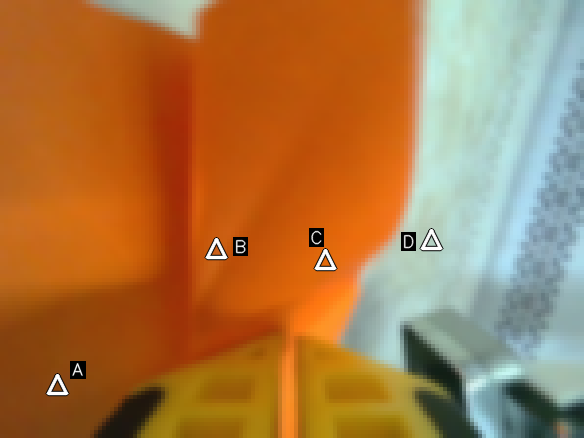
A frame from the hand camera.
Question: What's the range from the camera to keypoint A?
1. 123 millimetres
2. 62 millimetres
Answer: 2.

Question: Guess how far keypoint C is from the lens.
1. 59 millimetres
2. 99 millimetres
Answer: 2.

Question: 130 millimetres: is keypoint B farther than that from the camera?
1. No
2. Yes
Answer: 1.

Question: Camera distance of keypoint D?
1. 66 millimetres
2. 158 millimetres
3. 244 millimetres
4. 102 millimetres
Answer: 3.

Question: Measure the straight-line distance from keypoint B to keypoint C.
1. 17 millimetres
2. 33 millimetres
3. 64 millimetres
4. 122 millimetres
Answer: 2.

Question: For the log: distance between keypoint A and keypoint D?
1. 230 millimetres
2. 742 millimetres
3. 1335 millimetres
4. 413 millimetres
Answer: 1.

